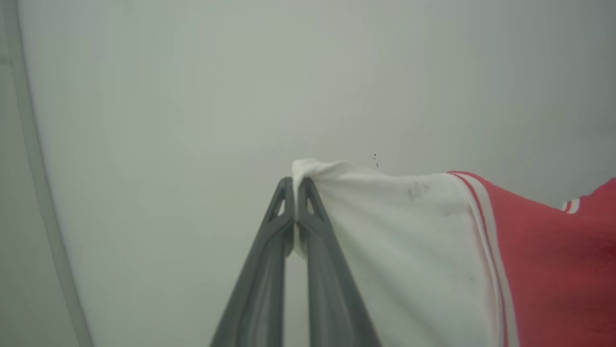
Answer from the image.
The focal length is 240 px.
sensor-to-spot at pixel (499, 46) distance: 59.1cm
sensor-to-spot at pixel (369, 16) distance: 58.7cm
the spot at pixel (98, 85) camera range: 56.5cm
distance camera to the spot at pixel (45, 84): 51.4cm
the spot at pixel (143, 97) camera range: 57.0cm
spatial distance the spot at pixel (158, 127) to the spot at pixel (143, 97): 8.4cm
